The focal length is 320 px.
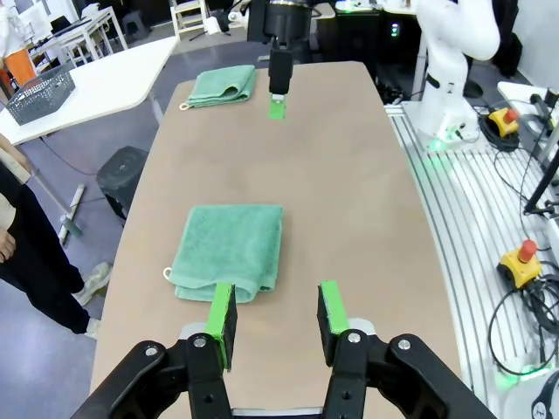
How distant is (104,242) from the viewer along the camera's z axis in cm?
172.3

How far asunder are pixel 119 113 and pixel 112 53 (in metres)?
1.00

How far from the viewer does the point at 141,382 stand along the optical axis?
0.271 ft

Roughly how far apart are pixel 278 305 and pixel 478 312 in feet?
1.39

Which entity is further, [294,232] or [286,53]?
[294,232]

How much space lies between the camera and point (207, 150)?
712 millimetres

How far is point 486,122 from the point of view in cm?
81.6

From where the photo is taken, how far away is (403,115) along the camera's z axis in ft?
2.98

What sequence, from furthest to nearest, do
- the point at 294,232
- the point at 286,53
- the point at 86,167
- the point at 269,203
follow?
the point at 86,167
the point at 269,203
the point at 294,232
the point at 286,53

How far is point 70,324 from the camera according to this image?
114.8cm

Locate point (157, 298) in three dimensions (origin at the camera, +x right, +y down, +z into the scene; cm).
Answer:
(-20.4, 13.9, 50.7)

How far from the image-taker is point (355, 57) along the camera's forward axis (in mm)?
1666

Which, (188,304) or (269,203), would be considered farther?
(269,203)

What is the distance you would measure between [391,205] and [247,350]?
1.169 feet

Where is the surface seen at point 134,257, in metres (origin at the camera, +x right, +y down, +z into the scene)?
(-0.271, 0.076, 0.564)

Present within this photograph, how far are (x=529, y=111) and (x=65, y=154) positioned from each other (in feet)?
10.30

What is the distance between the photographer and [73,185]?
206.9 cm

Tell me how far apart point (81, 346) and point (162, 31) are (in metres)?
3.44

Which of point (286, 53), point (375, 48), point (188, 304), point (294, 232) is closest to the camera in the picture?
point (286, 53)

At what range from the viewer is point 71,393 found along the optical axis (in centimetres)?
115.6

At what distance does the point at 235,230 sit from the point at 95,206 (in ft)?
5.84

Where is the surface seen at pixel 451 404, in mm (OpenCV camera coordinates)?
(49, 52, 68)

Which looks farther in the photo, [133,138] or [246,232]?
[133,138]
